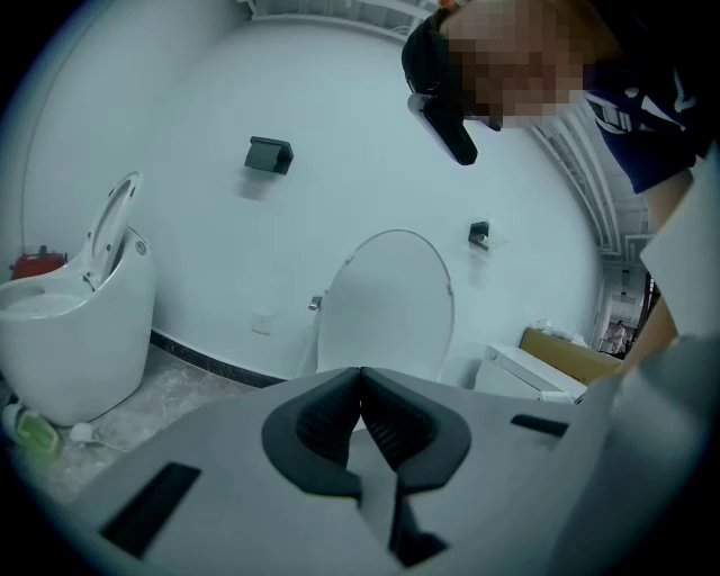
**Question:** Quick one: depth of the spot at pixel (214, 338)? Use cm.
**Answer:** 68.1 cm

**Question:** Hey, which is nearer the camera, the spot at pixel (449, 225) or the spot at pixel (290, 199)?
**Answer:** The spot at pixel (290, 199)

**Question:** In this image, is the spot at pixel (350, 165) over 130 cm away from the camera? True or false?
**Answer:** False

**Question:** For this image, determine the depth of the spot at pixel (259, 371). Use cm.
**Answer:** 73.6 cm

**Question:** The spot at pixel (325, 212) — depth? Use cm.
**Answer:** 71.9 cm

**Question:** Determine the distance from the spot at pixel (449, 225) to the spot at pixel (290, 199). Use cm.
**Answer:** 81.9 cm

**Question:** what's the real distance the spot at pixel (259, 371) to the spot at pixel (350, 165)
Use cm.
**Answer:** 111.3 cm

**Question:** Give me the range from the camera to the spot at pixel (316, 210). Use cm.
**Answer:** 71.1 cm

